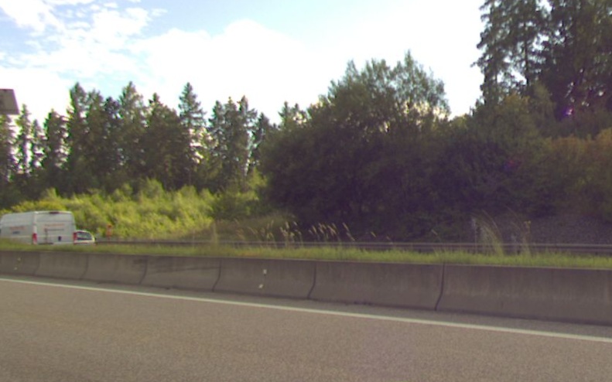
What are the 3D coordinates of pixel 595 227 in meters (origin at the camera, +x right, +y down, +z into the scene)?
(14.30, 1.77, 36.54)

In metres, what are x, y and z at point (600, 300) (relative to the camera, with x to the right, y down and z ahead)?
(4.33, 1.57, 10.83)

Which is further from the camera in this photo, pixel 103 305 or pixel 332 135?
pixel 332 135

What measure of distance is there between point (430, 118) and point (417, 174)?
329cm

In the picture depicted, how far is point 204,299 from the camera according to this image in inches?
681

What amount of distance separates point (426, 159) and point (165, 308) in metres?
30.9

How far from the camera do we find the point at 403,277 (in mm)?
14026

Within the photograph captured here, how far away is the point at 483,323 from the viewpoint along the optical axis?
1154cm

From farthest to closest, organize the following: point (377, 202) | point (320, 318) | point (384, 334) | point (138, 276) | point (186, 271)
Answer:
1. point (377, 202)
2. point (138, 276)
3. point (186, 271)
4. point (320, 318)
5. point (384, 334)

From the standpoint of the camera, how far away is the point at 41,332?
485 inches

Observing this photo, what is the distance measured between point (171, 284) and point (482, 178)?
87.2 feet

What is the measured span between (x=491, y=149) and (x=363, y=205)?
1042cm

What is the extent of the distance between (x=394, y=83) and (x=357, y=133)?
12.0 ft

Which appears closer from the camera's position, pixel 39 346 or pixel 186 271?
pixel 39 346

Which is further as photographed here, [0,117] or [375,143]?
[375,143]

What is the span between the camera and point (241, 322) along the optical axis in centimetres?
1275

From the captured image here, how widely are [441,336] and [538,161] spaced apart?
33355 millimetres

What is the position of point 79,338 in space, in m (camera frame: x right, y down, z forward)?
(-3.10, 2.01, 11.44)

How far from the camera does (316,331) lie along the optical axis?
1118cm

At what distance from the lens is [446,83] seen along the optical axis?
47504 mm

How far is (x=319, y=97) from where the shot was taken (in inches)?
2047

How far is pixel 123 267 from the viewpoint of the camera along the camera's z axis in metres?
22.4

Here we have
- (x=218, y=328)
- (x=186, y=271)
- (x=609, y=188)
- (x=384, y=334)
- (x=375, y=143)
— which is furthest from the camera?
(x=375, y=143)
